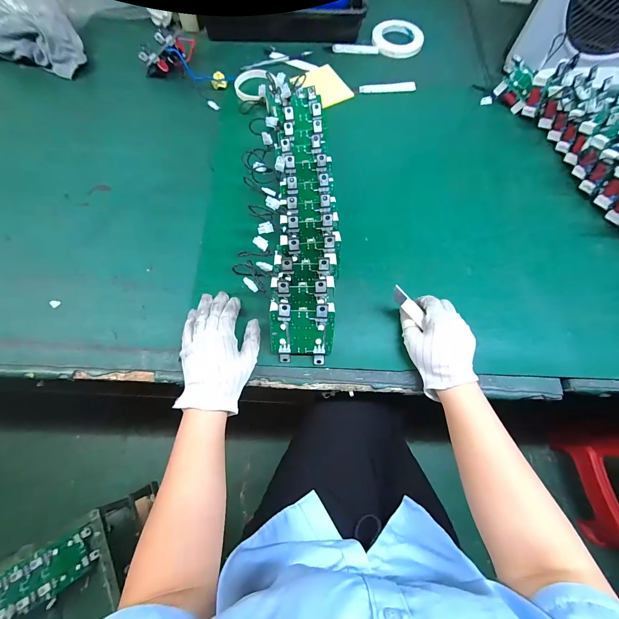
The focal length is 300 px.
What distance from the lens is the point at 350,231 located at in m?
0.512

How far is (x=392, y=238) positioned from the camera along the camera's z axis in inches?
20.20

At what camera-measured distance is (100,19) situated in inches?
25.59

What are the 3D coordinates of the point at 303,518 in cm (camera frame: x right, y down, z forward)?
(-0.9, 30.0, 42.9)

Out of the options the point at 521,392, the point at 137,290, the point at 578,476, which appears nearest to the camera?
the point at 521,392

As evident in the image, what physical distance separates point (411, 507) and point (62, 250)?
70.8cm

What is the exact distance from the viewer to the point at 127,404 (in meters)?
1.067

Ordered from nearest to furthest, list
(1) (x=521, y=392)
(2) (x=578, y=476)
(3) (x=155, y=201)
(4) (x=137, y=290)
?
(1) (x=521, y=392) → (4) (x=137, y=290) → (3) (x=155, y=201) → (2) (x=578, y=476)

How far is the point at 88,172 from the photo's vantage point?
0.540m

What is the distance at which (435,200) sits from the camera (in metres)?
0.560

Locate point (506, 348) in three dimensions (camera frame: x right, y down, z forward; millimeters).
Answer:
(302, 59, 457)

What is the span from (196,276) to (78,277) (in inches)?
7.46

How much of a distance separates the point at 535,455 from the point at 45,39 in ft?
5.913

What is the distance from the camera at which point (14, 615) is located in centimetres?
55.7

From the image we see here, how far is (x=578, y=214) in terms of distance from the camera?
1.754ft

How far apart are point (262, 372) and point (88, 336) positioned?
266mm

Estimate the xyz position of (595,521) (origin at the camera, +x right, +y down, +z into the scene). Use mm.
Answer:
(908, 671, 948)

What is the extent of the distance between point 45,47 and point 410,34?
31.05 inches

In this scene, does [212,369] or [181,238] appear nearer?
[212,369]

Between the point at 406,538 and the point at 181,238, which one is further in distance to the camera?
the point at 181,238

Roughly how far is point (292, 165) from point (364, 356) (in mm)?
309

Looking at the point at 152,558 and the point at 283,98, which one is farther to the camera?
the point at 283,98

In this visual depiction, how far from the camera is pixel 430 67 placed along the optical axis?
680 millimetres
